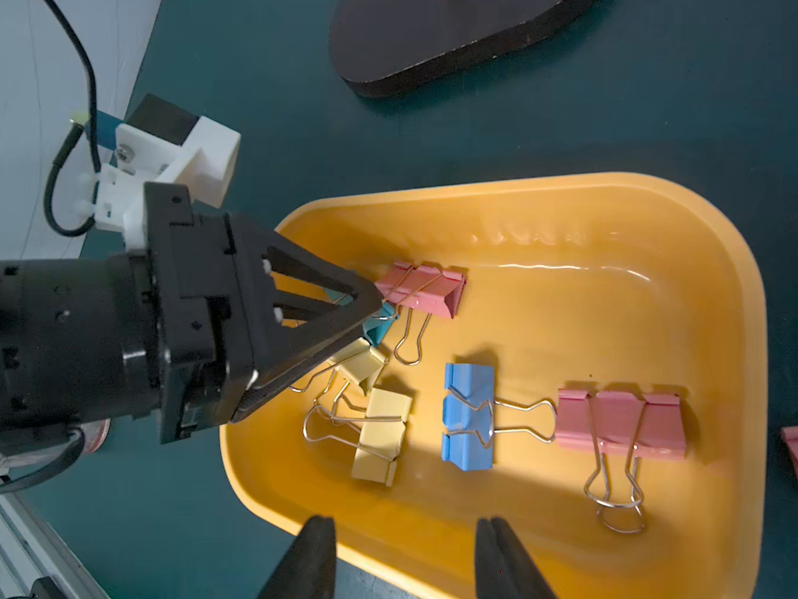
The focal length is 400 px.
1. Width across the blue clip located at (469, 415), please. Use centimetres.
3 centimetres
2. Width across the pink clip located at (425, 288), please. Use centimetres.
3 centimetres
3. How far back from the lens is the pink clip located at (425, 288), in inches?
10 inches
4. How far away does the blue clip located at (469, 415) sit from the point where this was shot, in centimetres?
22 centimetres
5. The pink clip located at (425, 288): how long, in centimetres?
5 centimetres
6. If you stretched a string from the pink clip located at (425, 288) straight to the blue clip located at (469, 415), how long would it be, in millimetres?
76 millimetres
